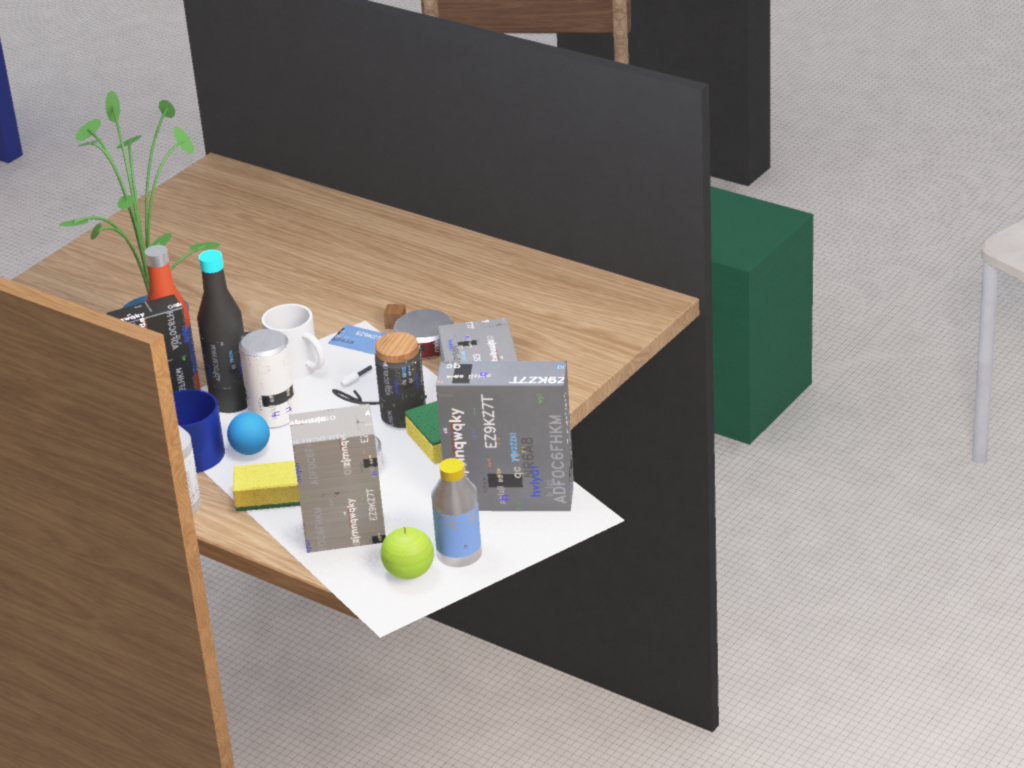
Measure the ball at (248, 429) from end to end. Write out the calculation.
Physical size ≈ 5.5 cm
Edges: (248, 412), (248, 454)
Size in the image = 454 - 412 = 42 px
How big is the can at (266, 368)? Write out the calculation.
Physical size ≈ 13.4 cm
Edges: (261, 329), (275, 427)
Size in the image = √((275 - 261)² + (427 - 329)²) = 99 px
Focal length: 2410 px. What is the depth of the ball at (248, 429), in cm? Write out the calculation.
Distance from the camera = focal length × physical size / size in the image = 2410 × 5.5 / 42 = 315.6 cm
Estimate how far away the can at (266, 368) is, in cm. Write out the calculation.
Distance from the camera = focal length × physical size / size in the image = 2410 × 13.4 / 99 = 326.2 cm
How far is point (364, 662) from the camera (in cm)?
409.8
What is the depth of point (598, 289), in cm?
348.8
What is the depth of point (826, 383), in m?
4.721
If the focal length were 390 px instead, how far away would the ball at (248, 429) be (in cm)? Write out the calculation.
Distance from the camera = focal length × physical size / size in the image = 390 × 5.5 / 42 = 51.1 cm
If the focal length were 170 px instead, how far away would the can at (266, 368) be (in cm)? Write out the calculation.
Distance from the camera = focal length × physical size / size in the image = 170 × 13.4 / 99 = 23.0 cm
